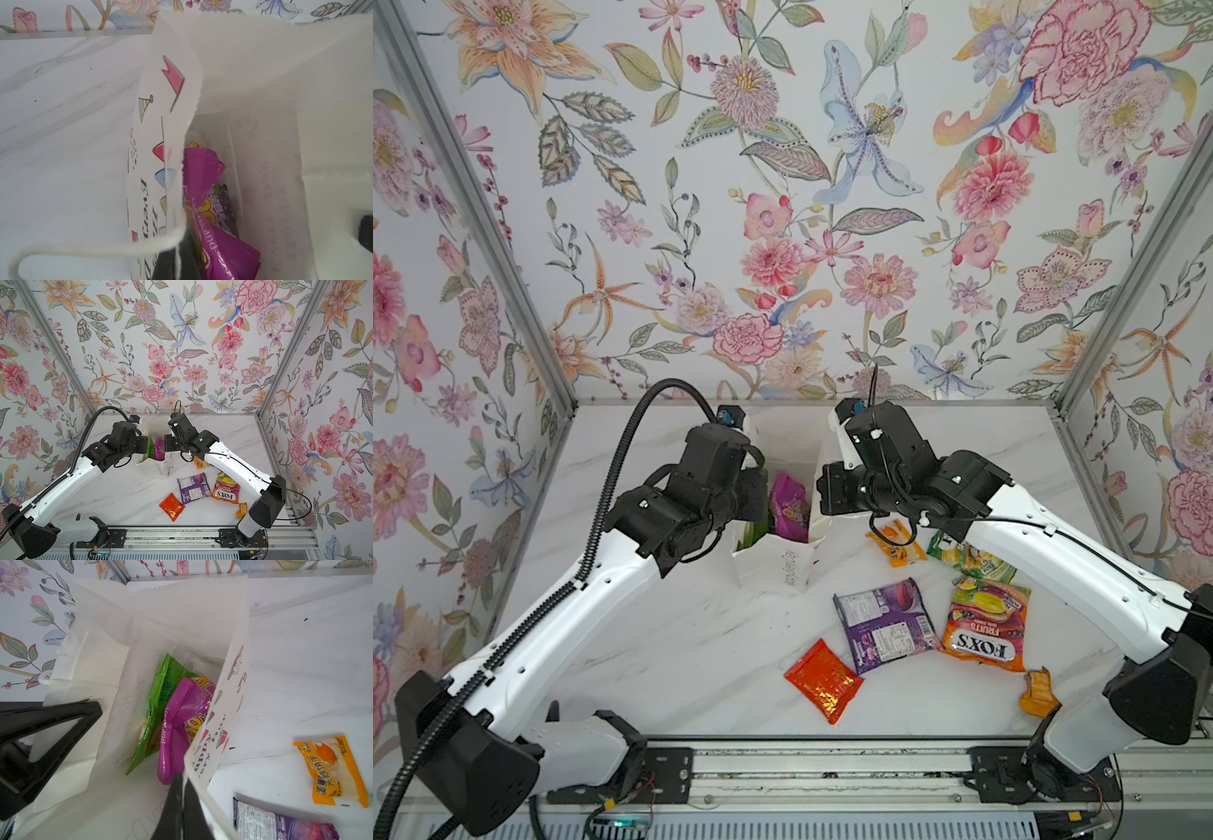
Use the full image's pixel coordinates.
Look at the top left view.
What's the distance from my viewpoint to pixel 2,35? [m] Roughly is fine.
0.42m
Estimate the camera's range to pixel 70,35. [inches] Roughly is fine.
18in
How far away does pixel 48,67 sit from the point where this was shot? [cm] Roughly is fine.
40cm
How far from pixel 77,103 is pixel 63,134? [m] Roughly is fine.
0.07m
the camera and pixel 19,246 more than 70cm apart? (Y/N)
N
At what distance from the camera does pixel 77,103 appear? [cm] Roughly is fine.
39cm
